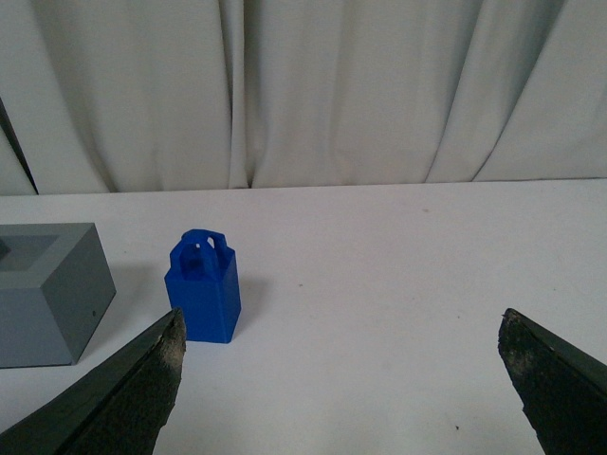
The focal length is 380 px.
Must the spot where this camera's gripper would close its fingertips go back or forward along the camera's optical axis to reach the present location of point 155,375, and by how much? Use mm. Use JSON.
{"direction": "back", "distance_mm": 19}

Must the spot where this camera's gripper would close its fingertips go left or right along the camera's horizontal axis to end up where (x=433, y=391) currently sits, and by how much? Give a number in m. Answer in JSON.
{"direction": "right", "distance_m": 0.090}

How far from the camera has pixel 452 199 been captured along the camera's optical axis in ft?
1.865

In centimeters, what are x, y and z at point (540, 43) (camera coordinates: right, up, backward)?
(30.5, 24.4, -48.3)

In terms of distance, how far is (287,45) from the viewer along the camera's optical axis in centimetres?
46.0

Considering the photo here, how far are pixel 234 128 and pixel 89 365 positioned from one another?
1.137 feet

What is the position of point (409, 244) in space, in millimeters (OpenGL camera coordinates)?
(129, -15, -463)

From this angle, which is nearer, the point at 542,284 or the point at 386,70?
the point at 542,284

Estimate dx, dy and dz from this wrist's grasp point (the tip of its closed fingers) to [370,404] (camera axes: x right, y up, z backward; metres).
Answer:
(0.040, -0.103, -0.173)

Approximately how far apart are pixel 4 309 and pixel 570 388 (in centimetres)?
32.9

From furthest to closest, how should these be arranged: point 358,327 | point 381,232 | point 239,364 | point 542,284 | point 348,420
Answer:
point 381,232 > point 542,284 > point 358,327 > point 239,364 > point 348,420

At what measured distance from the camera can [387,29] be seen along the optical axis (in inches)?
18.27

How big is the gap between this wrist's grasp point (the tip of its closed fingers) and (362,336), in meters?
0.245

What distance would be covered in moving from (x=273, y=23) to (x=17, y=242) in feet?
1.160

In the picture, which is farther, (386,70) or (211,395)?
(386,70)

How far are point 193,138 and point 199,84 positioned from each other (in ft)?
0.266

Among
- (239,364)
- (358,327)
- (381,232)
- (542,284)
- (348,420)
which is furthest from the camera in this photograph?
(381,232)

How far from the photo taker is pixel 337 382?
29.0 centimetres

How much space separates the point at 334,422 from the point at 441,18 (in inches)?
18.44

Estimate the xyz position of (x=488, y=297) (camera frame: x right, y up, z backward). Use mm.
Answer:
(186, -66, -378)

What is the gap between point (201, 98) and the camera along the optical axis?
502 mm

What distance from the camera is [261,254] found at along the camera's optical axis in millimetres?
445

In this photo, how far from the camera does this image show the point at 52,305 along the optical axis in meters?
0.272

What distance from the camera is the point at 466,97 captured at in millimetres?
507

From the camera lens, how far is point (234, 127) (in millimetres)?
526

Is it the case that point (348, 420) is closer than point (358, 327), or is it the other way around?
point (348, 420)

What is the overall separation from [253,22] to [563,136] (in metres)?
0.479
